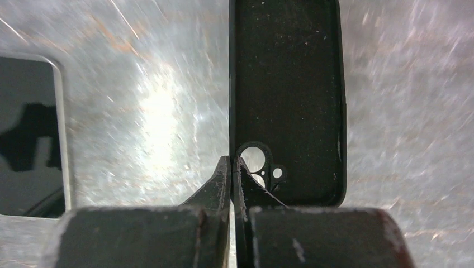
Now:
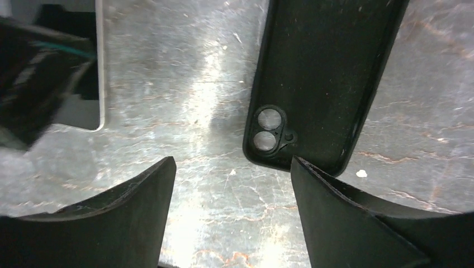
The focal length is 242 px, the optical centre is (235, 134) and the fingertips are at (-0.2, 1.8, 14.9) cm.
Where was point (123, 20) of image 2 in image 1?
[84, 128]
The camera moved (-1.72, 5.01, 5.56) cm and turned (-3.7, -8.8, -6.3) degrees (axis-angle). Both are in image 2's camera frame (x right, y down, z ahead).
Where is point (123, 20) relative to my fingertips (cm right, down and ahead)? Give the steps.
Same point in image 1: (84, 128)
Lens distortion: small
Corrected for the turn = (84, 128) rotated by (3.7, 8.8, 6.3) degrees = (133, 100)
Disparity in y = 100 - 20 = 80 px
Pixels from centre = 100 - 134 = -34 px
Depth = (focal length × move down - pixels from centre × move ahead) / disparity = (242 × 5.01 - (-34) × 5.56) / 80 = (1212.42 - (-189.04)) / 80 = 1401.46 / 80 = 17.5 cm
Right of the camera ≈ -8.3 cm
Down from the camera ≈ -8.4 cm
Offset = (right, down, depth) - fingertips = (-8.3, -8.4, 17.5) - (-0.2, 1.8, 14.9) = (-8.1, -10.2, 2.6) cm
Would the fingertips close on that exact spot? no
